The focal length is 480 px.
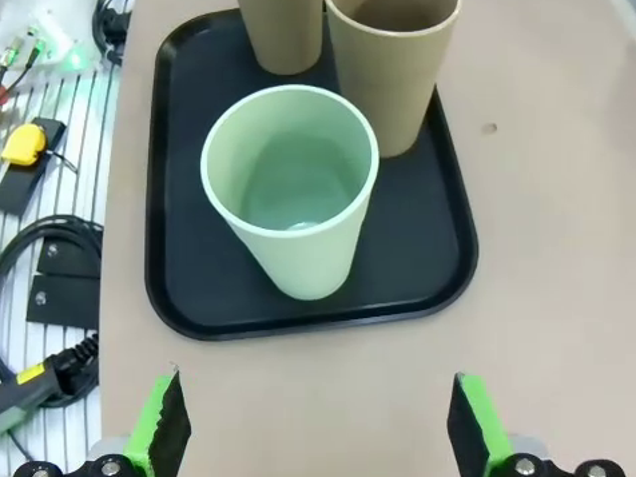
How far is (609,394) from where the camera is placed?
1.079 feet

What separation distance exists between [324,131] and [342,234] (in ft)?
0.22

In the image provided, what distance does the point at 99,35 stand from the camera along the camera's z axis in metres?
0.65

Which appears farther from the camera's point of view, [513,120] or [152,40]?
[152,40]

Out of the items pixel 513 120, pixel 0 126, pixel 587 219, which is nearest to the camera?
pixel 587 219

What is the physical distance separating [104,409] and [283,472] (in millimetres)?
150

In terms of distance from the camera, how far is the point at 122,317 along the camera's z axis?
0.37m

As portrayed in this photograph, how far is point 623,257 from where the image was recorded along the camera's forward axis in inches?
14.52

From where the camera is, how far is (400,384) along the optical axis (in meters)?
0.34

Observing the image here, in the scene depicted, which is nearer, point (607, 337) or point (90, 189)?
point (607, 337)

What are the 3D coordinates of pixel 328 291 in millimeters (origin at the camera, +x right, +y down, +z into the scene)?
(7, 39, 357)

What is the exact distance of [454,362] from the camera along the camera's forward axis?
348 mm

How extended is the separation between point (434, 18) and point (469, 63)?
0.16m

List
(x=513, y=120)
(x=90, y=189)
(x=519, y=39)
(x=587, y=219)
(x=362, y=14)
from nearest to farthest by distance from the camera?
(x=362, y=14)
(x=587, y=219)
(x=513, y=120)
(x=519, y=39)
(x=90, y=189)

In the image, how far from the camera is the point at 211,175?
23.8 centimetres

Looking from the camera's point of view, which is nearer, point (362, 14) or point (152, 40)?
point (362, 14)

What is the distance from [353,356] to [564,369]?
0.17 meters

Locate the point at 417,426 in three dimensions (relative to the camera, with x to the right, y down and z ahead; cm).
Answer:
(7.3, 13.7, 33.3)

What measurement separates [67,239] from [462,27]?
52.0cm

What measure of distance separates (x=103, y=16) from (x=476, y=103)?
57.1 cm

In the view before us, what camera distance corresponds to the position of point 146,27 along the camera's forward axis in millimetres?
492

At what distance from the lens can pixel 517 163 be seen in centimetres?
40.5

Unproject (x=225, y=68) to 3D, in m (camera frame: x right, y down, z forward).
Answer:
(-0.092, -0.169, 0.458)
